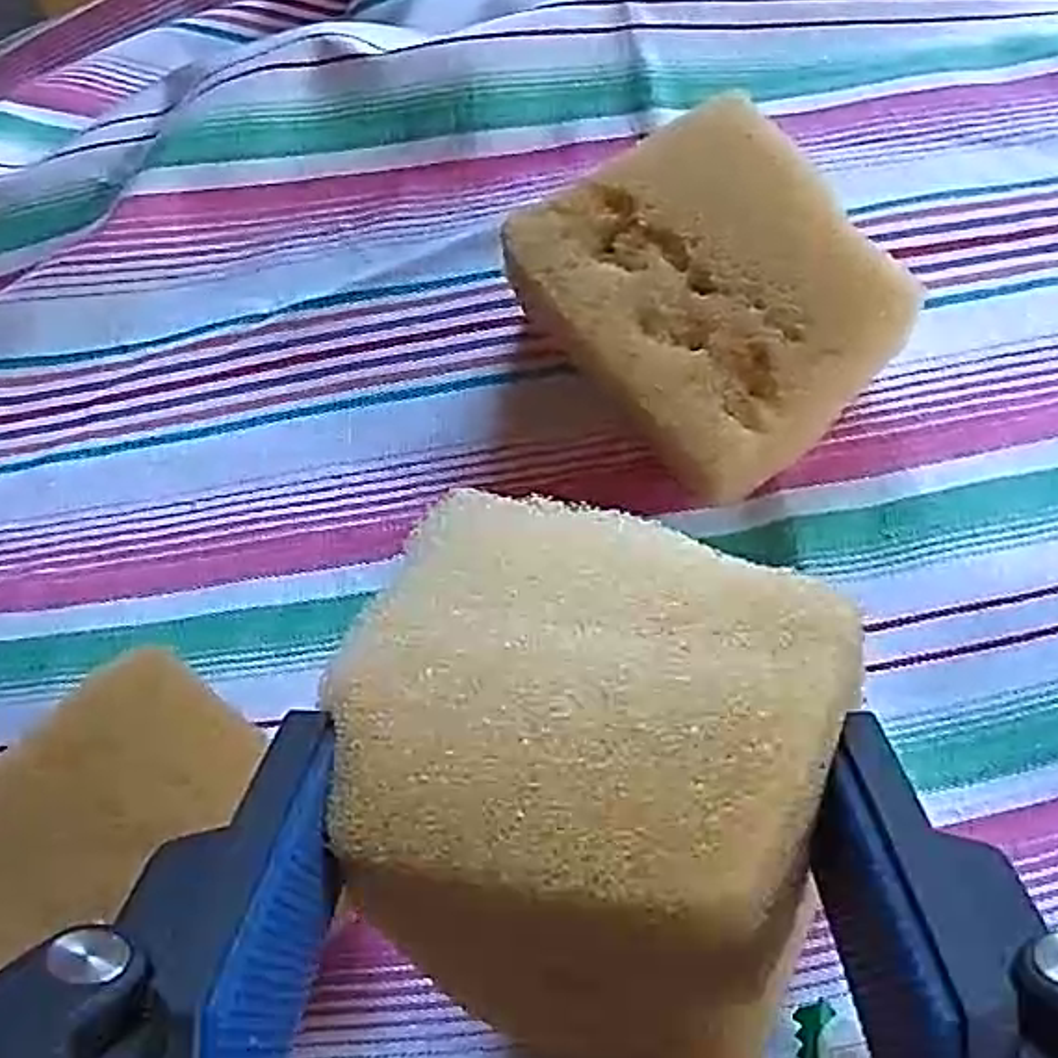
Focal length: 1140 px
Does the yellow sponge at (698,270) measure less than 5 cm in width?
no
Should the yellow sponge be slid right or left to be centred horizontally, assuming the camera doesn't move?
left
